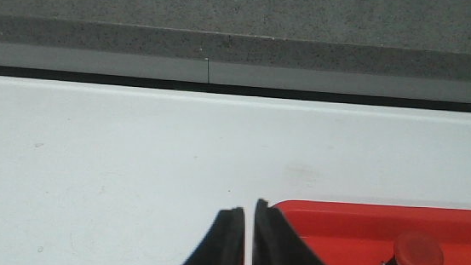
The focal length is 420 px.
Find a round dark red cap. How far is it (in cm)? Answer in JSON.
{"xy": [416, 251], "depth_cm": 33.1}
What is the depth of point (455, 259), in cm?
41.3
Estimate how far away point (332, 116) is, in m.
0.554
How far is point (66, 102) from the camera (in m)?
0.539
